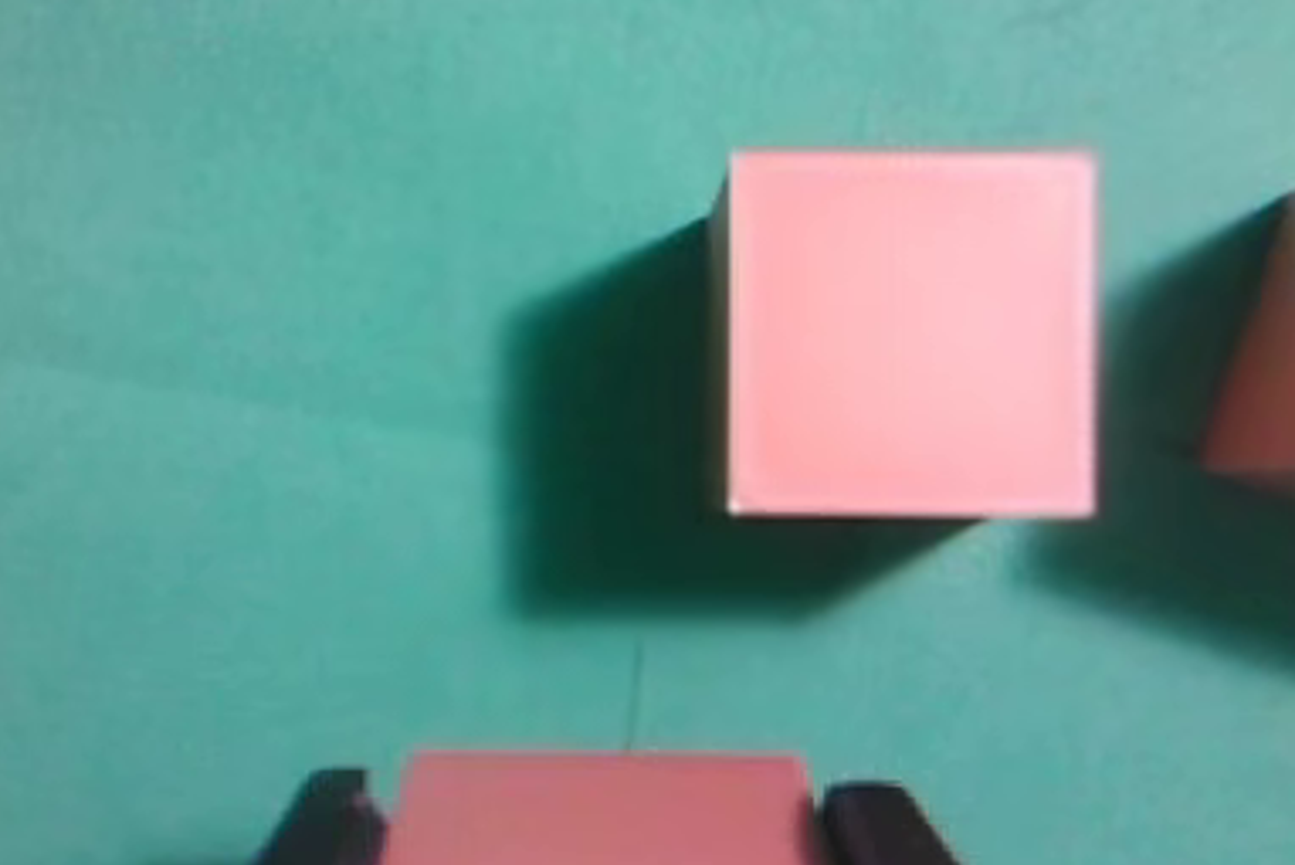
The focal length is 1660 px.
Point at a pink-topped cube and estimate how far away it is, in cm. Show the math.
Pixel: (900, 293)
Edges: (723, 335), (1093, 335)
Size in pixels = 1093 - 723 = 370 px
Real size ≈ 3.1 cm
Depth = focal length · real size / size in pixels = 1660 · 3.1 / 370 = 13.9 cm
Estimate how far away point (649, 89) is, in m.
0.169
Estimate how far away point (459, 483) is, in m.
0.168
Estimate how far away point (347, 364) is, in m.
0.168
